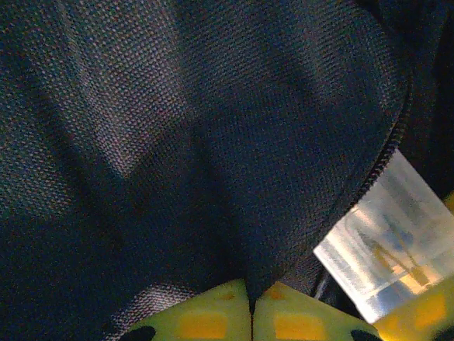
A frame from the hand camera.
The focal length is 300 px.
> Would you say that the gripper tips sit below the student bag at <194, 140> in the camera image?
Yes
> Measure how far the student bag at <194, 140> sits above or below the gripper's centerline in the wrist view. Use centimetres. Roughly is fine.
4 centimeters up
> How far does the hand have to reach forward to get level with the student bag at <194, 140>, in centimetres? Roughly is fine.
Approx. 2 centimeters
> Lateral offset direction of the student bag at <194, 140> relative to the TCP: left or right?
Left
